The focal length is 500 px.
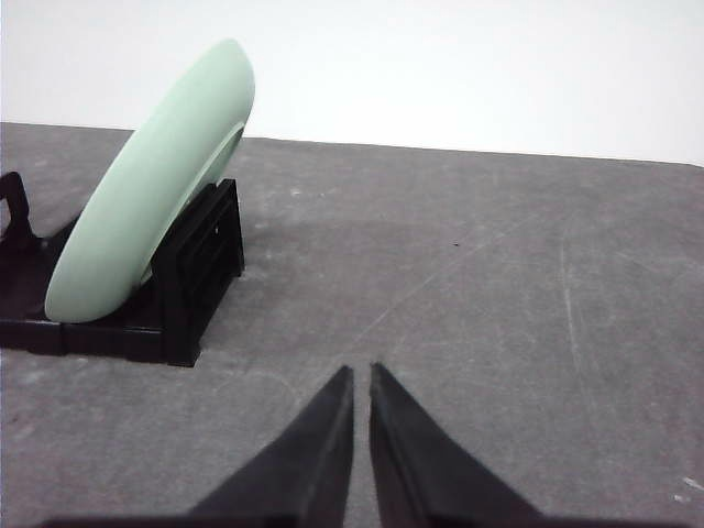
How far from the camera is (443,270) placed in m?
0.415

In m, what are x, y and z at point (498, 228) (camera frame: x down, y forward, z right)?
(-0.034, 0.486, 0.134)

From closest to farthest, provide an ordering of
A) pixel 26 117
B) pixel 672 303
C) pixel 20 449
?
1. pixel 20 449
2. pixel 672 303
3. pixel 26 117

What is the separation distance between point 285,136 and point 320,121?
0.056 meters

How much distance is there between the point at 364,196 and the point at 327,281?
0.175 m

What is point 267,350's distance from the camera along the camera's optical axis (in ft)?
1.050

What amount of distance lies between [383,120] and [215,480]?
54.9 centimetres

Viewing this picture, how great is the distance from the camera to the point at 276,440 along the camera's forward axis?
87mm

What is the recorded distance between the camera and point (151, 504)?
0.227 m

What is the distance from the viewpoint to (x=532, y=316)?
36.3cm

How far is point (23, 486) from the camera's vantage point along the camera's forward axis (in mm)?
231

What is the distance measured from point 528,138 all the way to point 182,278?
0.551 m

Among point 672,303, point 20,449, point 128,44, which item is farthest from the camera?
point 128,44

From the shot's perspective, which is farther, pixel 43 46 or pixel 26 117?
pixel 26 117

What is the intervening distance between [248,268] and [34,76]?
529 millimetres

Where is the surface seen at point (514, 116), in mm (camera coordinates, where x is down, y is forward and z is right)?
(-197, 672, 205)

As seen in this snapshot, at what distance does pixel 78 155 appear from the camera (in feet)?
1.998

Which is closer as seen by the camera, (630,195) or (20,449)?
(20,449)

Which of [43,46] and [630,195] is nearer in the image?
[630,195]

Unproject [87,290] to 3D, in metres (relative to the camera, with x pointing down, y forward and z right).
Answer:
(0.014, 0.241, -0.132)

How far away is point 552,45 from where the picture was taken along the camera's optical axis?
626 mm

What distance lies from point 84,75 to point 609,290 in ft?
2.303

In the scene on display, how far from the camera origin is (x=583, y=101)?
656mm
